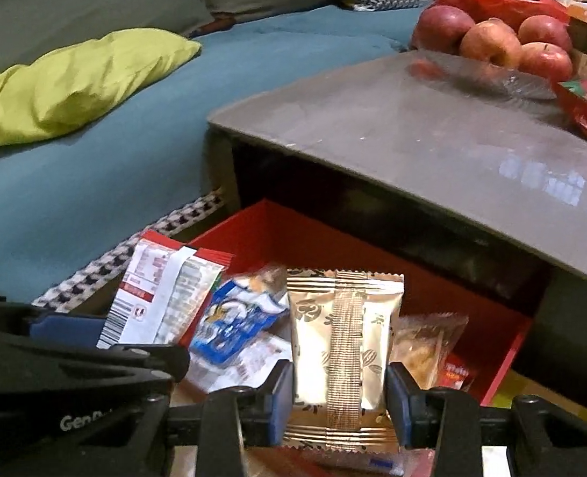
### How far away does the white packet at (167, 296) sit from the point where this was shot?
19.9 cm

### What depth does the camera see the tabletop at (441, 151) at?
31.7 cm

### Measure how far the gold packet at (345, 340) and the tabletop at (441, 151) are from each other.
22.9 cm

### How far from the blue-and-white bag at (237, 318) is the white packet at (167, 296)?
9.9 cm

### Tell me the distance from the camera to the gold packet at (345, 340).
14.7 cm

### How distant is pixel (485, 256) from pixel (100, 83)?
42.6 cm

### Which sits closer to the camera, pixel (485, 256) or pixel (520, 434), in this frame?
pixel (520, 434)

